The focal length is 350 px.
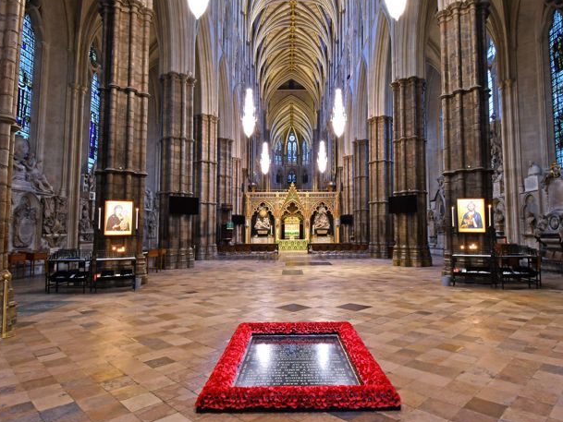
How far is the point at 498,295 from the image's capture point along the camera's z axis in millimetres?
9211

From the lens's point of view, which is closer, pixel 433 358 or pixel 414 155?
pixel 433 358

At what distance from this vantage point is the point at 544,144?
19.2 m

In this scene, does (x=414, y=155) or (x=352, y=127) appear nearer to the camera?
(x=414, y=155)

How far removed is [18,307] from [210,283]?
516 cm

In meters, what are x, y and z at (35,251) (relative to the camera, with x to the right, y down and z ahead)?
(-11.35, 1.88, 17.16)

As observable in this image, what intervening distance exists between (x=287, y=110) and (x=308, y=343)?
231ft

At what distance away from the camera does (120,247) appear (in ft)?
39.8

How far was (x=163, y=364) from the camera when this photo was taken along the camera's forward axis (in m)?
4.64

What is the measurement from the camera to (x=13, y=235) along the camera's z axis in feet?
53.8

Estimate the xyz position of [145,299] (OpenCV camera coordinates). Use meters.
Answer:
(-3.45, 2.27, 9.30)

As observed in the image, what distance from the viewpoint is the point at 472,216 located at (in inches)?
456

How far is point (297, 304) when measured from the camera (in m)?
8.27

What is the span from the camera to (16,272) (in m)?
14.8

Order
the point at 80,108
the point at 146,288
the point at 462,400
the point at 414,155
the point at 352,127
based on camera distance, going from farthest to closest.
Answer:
the point at 352,127 → the point at 80,108 → the point at 414,155 → the point at 146,288 → the point at 462,400

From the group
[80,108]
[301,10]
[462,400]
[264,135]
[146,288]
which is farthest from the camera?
[264,135]

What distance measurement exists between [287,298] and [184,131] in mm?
12102

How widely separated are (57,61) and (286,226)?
2443 centimetres

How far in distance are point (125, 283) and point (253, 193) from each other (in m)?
25.4

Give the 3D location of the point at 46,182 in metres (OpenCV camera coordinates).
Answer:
(-11.85, -1.46, 18.68)

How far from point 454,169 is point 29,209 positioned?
61.3ft

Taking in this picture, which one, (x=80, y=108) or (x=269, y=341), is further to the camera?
(x=80, y=108)

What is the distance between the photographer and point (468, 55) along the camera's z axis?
12.2 meters
